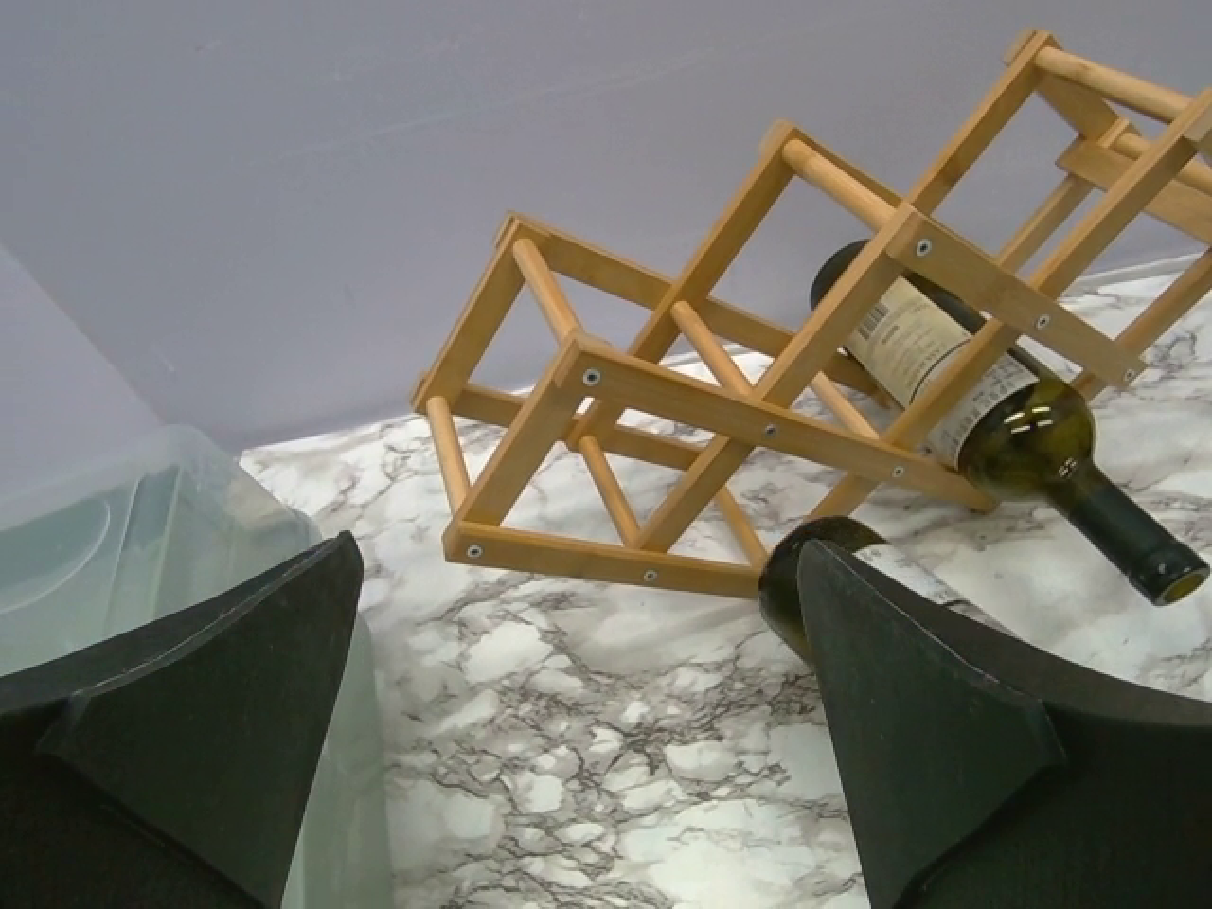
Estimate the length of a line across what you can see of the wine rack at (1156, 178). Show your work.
Physical span ≈ 19.7 cm
Edges: (763, 139), (884, 482)
Span in pixels = √((884 − 763)² + (482 − 139)²) = 364 px
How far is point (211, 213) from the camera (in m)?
0.54
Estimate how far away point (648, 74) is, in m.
0.49
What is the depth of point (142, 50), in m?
0.46
